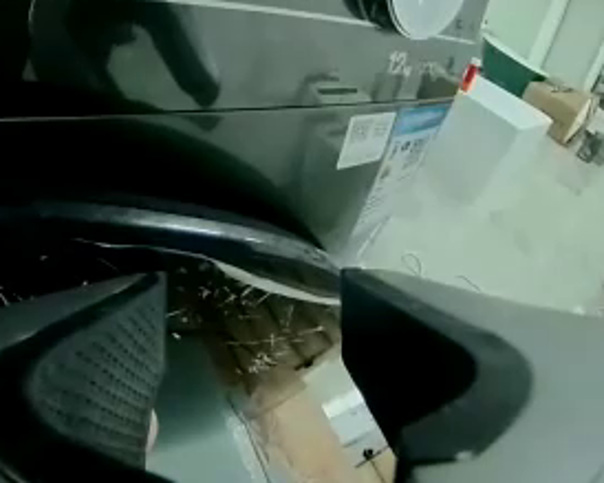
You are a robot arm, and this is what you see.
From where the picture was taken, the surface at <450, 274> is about 1.7 m away.
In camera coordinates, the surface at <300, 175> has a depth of 0.2 m.
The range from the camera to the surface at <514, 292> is 1.8 m.
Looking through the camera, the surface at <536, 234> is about 2.2 m away.
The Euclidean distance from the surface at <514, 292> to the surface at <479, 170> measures 0.8 m.
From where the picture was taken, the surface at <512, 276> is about 1.8 m away.
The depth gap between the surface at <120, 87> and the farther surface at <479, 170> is 1.9 m.
